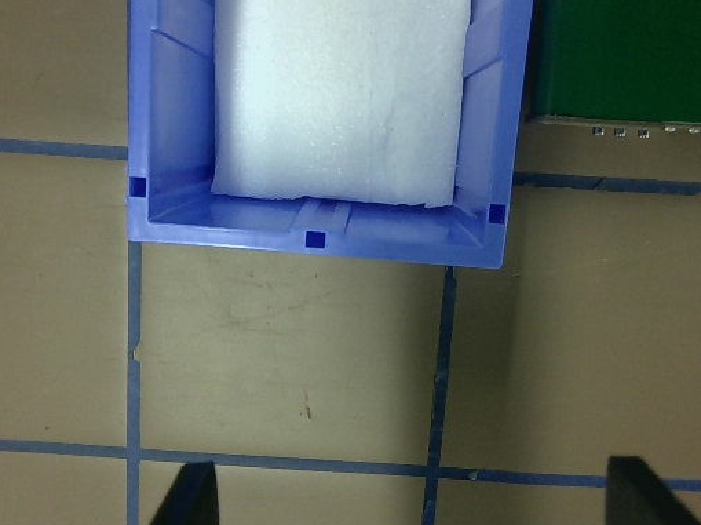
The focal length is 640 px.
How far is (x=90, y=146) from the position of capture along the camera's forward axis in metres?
0.467

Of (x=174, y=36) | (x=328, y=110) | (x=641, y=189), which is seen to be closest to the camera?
(x=174, y=36)

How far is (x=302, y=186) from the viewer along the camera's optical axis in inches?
17.24

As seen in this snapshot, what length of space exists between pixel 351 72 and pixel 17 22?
0.794ft

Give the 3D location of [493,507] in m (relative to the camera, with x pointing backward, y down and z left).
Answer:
(-0.519, 0.198, -0.116)

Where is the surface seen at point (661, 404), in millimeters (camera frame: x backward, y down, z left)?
(-501, 111, -244)

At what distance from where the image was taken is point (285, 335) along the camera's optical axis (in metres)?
0.493

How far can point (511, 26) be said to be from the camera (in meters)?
0.319

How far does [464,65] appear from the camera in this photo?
0.417 metres

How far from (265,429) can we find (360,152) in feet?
0.759

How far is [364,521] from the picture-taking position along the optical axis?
0.522 metres

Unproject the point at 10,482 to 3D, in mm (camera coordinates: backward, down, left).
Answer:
(-519, 177, 273)

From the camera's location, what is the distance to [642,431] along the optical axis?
50.6 centimetres

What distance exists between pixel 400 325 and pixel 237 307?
0.125 meters

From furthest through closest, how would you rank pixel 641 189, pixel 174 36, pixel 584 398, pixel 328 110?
pixel 584 398 → pixel 641 189 → pixel 328 110 → pixel 174 36

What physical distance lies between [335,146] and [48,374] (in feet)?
0.939

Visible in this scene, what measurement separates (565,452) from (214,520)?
0.426m

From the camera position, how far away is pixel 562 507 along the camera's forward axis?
0.519 metres

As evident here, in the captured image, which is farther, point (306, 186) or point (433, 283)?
point (433, 283)

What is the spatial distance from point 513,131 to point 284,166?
16.8cm

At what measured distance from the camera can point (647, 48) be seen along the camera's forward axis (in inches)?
14.96

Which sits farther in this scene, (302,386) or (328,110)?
(302,386)

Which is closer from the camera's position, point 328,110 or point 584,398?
point 328,110
